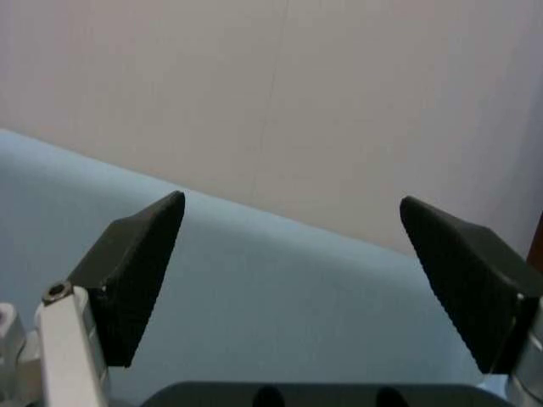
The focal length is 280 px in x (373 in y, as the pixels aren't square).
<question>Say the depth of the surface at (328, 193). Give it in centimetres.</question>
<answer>approximately 72.5 cm</answer>
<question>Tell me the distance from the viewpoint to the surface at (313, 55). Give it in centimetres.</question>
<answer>approximately 66.1 cm</answer>
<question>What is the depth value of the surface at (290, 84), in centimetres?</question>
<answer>approximately 66.9 cm</answer>
